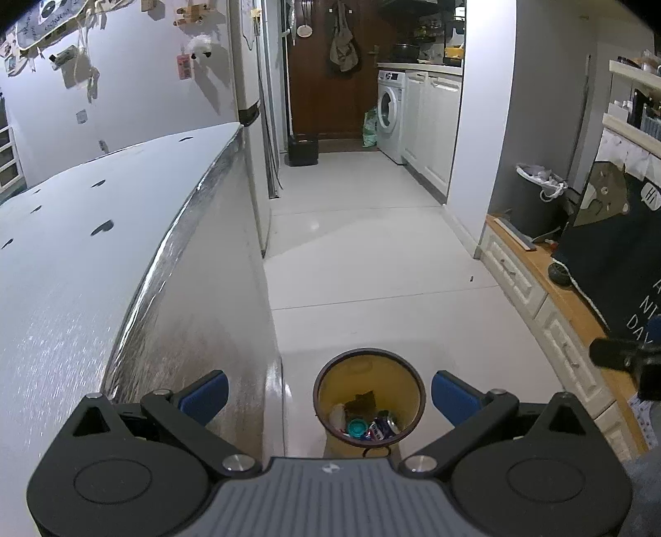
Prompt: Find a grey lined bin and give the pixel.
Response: column 537, row 198

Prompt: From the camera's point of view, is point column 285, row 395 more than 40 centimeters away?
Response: yes

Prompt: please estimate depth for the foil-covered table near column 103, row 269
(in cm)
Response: 17.4 centimeters

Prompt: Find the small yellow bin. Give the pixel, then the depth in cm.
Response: column 369, row 386, 81.4 centimeters

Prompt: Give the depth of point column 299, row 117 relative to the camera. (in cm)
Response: 270.1 centimeters

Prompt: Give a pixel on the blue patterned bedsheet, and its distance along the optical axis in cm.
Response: This image doesn't seem to have a blue patterned bedsheet in it.

